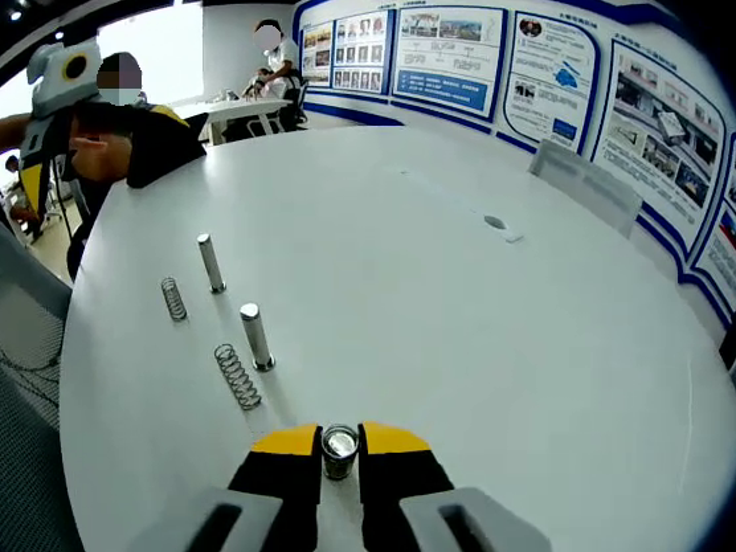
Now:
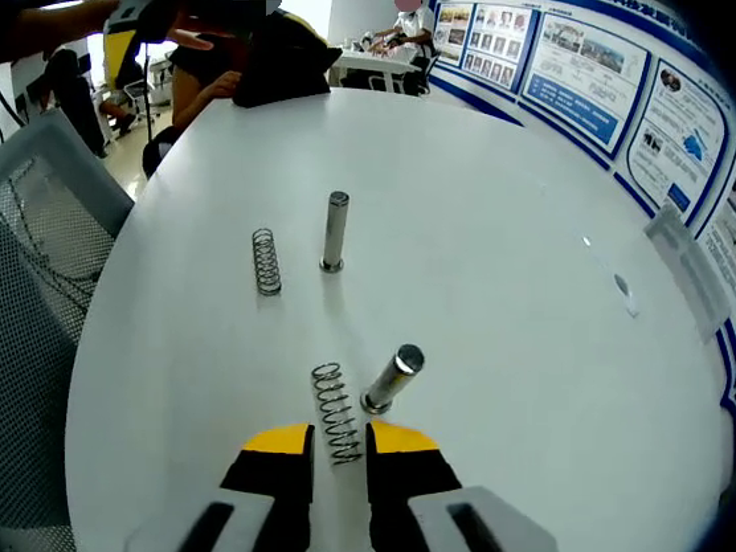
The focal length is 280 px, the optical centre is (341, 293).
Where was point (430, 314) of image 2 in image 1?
[294, 297]
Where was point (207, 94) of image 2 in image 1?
[105, 186]
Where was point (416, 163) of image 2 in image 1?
[278, 194]
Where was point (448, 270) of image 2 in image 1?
[306, 265]
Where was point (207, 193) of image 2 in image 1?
[124, 267]
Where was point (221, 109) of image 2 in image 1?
[120, 196]
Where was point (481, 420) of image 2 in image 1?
[351, 355]
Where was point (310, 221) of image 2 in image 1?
[200, 265]
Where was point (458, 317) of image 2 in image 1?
[317, 293]
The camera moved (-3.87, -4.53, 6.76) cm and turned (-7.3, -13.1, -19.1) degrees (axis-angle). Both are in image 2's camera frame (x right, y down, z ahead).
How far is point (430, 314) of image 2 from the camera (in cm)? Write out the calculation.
In image 1: (294, 297)
Lens distortion: small
With the camera's turn undone = (294, 297) rotated by (7.3, 13.1, 19.1) degrees = (364, 257)
Parallax in x = 364 − 430 = -66 px
Pixels from centre = 364 − 341 = 23 px
Depth = (focal length × move right − pixels from centre × move ahead) ÷ parallax = (280 × (-3.87) − 23 × 6.76) ÷ (-66) = (-1083.6 − 155.48) ÷ (-66) = -1239.08 ÷ (-66) = 18.8 cm
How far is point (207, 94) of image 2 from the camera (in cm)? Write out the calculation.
In image 1: (105, 186)
Lens distortion: too large to triangulate
Estimated depth ≈ 49.5 cm
